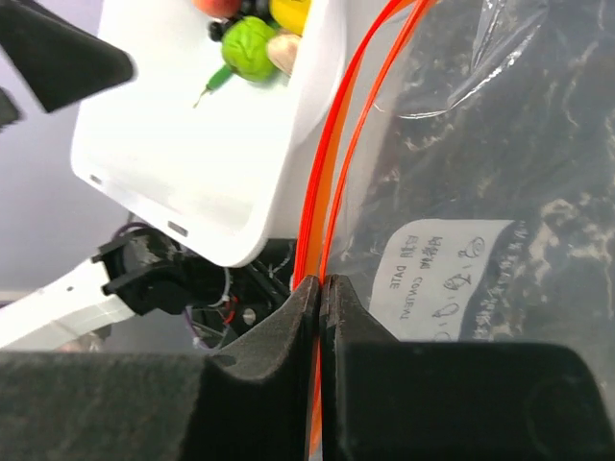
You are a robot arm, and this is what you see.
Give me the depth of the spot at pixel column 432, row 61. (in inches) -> 14.9 inches
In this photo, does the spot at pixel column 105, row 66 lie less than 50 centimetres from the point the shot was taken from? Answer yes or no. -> yes
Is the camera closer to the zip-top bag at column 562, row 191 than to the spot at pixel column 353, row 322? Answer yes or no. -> no
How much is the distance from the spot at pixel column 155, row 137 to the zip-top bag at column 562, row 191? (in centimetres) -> 54.1 centimetres
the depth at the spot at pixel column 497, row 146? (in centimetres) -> 32.7 centimetres
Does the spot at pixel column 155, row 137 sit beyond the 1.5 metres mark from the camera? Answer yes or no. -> no
